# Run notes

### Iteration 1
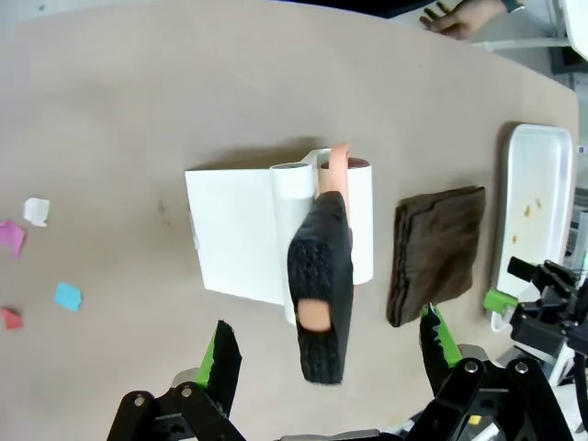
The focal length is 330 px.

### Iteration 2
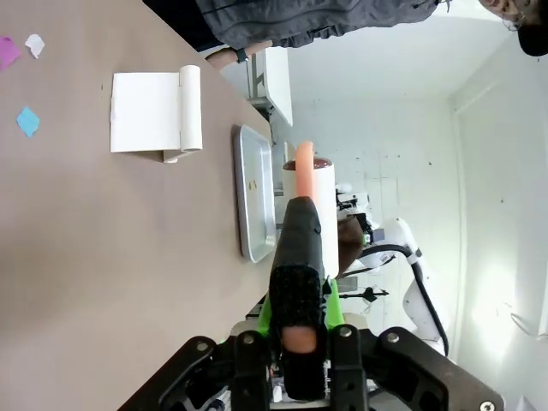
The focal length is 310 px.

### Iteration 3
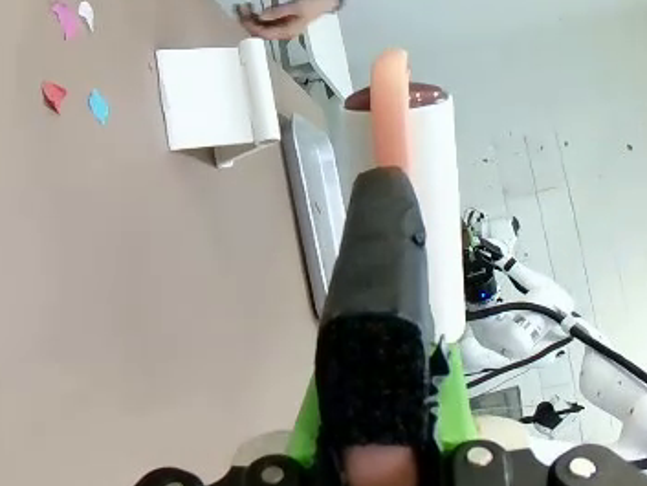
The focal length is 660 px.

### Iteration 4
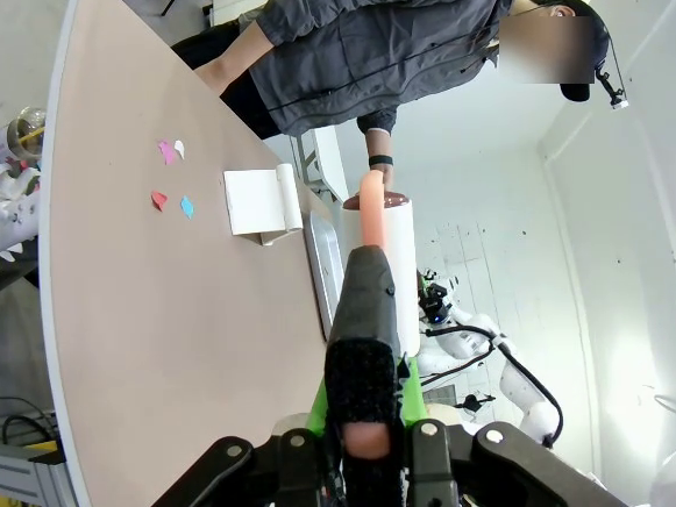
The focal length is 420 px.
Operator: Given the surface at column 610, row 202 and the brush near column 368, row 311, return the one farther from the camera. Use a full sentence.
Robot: Of the pair the surface at column 610, row 202 and the brush near column 368, row 311, the one farther out is the surface at column 610, row 202.
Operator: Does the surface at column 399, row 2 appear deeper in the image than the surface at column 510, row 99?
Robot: No
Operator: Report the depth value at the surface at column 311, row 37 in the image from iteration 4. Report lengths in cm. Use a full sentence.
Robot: The surface at column 311, row 37 in the image from iteration 4 is at a depth of 76.4 cm.
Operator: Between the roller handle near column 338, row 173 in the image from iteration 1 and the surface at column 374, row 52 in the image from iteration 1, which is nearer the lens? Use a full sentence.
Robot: Checking the surface at column 374, row 52 in the image from iteration 1 against the roller handle near column 338, row 173 in the image from iteration 1, the one with less depth is the roller handle near column 338, row 173 in the image from iteration 1.
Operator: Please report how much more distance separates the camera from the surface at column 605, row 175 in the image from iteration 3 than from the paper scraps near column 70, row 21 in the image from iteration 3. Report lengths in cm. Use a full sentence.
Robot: Along the viewing axis, the surface at column 605, row 175 in the image from iteration 3 lies beyond the paper scraps near column 70, row 21 in the image from iteration 3 by 346.9 cm.
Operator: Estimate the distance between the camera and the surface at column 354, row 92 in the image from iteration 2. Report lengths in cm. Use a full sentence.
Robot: The surface at column 354, row 92 in the image from iteration 2 appears at a camera distance of 363.8 cm.
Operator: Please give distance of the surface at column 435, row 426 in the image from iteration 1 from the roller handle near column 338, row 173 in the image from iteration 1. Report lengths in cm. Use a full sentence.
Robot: The surface at column 435, row 426 in the image from iteration 1 and the roller handle near column 338, row 173 in the image from iteration 1 are 18.8 cm apart.
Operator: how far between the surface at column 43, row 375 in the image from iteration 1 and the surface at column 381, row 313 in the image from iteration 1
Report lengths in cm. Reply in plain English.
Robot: Straight-line distance, the surface at column 43, row 375 in the image from iteration 1 to the surface at column 381, row 313 in the image from iteration 1: 38.3 cm.
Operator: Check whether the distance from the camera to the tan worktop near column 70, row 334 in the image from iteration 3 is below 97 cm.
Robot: Yes
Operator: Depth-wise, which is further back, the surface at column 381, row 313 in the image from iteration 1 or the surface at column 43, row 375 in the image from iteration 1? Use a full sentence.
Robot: Of the two, the surface at column 381, row 313 in the image from iteration 1 and the surface at column 43, row 375 in the image from iteration 1, the farther is the surface at column 381, row 313 in the image from iteration 1.
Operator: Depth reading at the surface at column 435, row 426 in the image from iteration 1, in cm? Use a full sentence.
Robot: The distance from the camera to the surface at column 435, row 426 in the image from iteration 1 comes out to 7.0 cm.
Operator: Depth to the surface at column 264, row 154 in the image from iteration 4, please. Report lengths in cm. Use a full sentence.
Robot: The distance from the camera to the surface at column 264, row 154 in the image from iteration 4 is 85.8 cm.
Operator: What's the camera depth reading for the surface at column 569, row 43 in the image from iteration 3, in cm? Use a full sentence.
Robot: The distance from the camera to the surface at column 569, row 43 in the image from iteration 3 is 401.5 cm.
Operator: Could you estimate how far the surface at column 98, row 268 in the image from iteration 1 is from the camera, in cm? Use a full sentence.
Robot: Relative to the camera, the surface at column 98, row 268 in the image from iteration 1 sits at a depth of 23.5 cm.
